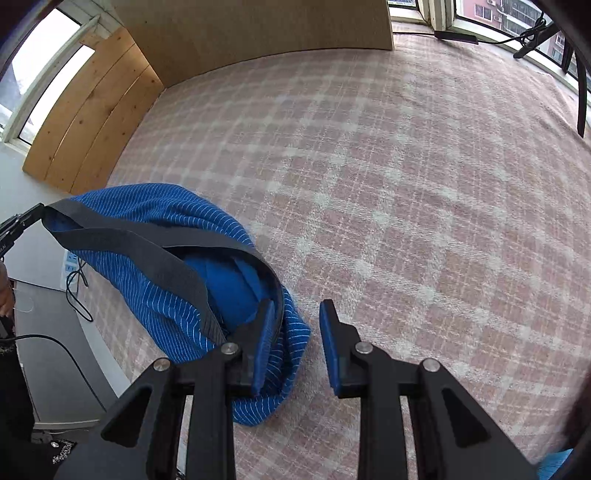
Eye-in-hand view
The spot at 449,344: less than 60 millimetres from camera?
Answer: no
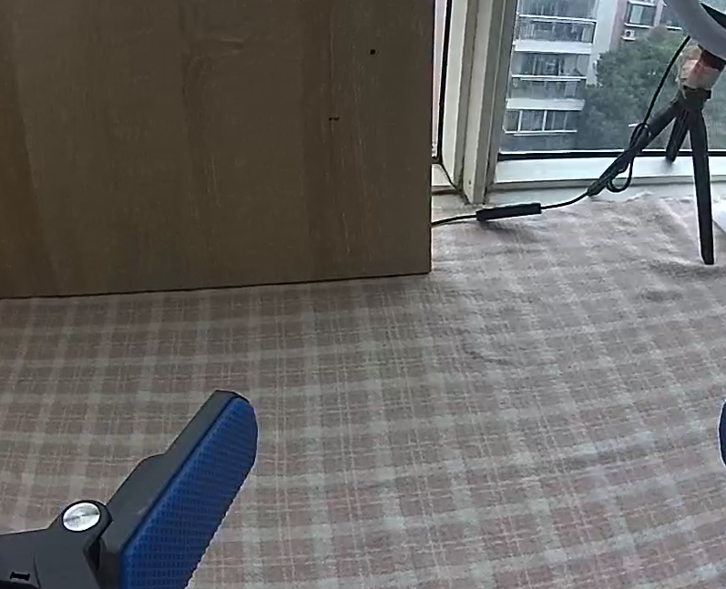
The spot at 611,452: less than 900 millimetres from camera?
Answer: yes
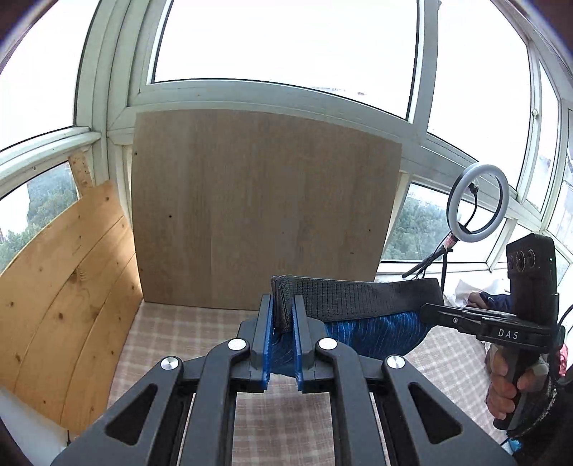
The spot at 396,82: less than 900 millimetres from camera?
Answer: yes
